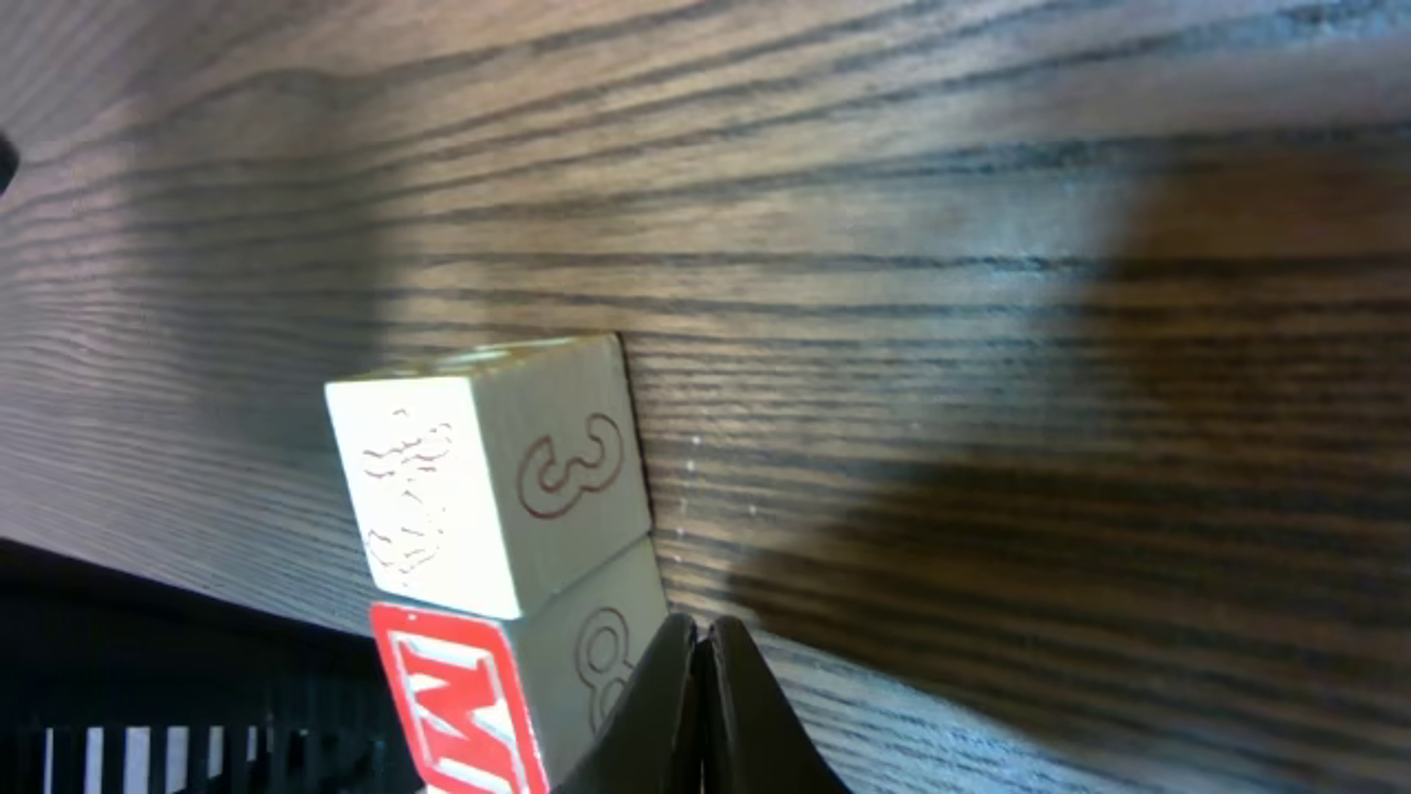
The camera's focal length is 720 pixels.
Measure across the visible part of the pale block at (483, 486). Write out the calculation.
Physical size: about 3.9 cm
Endpoints: (358, 515), (637, 451)
Size in the image = sqrt((637 - 358)^2 + (515 - 451)^2) = 286 px
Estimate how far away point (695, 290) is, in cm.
9.6
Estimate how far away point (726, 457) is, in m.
0.10
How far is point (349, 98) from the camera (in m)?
0.12
